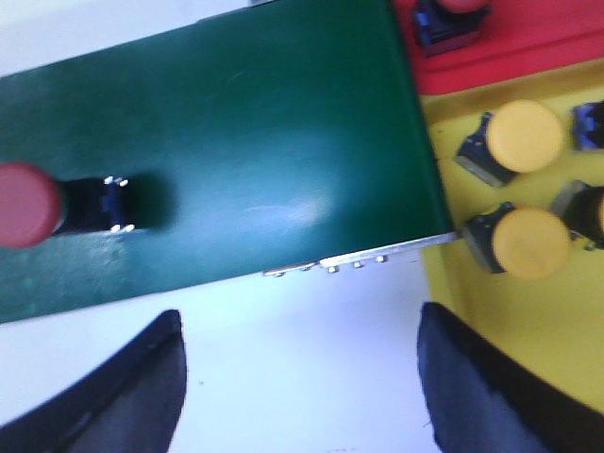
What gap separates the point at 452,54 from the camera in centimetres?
31.8

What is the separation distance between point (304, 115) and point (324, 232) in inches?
2.63

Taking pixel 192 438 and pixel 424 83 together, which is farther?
pixel 192 438

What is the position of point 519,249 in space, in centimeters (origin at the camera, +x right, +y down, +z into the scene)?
(11.4, 1.8, 24.2)

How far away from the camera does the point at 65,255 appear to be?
271mm

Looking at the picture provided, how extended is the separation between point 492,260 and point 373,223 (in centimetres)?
8.0

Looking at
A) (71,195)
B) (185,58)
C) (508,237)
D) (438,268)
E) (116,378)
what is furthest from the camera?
(438,268)

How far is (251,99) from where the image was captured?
264 millimetres

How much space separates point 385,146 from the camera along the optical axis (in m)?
0.26

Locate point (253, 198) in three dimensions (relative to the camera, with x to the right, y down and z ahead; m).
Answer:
(-0.026, -0.010, 0.263)

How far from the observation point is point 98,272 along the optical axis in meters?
0.27

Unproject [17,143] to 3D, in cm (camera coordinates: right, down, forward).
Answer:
(-16.4, -4.2, 27.3)

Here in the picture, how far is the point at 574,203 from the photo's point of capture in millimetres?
287

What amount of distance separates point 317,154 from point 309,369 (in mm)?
157

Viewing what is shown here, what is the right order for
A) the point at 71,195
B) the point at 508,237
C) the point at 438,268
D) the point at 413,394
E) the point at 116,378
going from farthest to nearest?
the point at 413,394, the point at 438,268, the point at 508,237, the point at 71,195, the point at 116,378

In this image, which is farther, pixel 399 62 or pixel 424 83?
pixel 424 83

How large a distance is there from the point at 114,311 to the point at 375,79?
0.796 feet

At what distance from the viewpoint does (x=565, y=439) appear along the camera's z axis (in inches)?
2.42

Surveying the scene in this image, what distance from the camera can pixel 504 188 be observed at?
0.32 meters

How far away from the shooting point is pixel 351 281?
0.33 m

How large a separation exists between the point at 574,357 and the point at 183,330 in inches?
10.43

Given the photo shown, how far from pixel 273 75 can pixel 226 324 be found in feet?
0.58

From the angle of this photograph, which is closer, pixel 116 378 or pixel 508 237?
pixel 116 378
